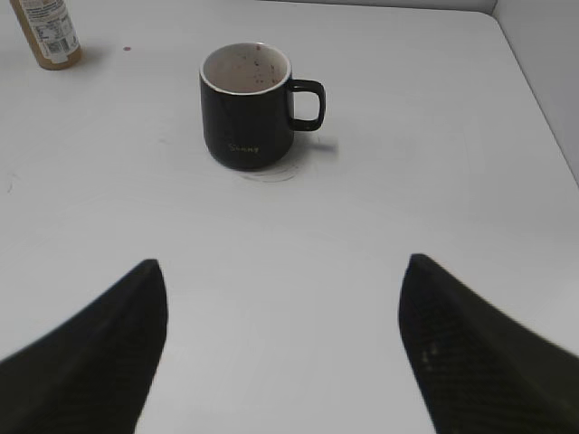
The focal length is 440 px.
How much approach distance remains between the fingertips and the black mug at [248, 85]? approx. 14.1 in
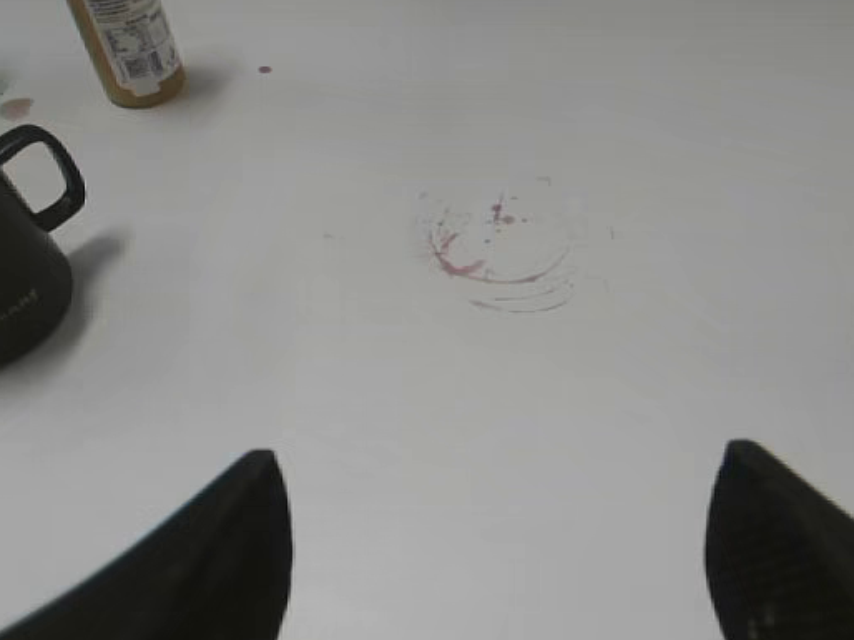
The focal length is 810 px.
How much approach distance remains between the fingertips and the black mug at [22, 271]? approx. 10.5 in
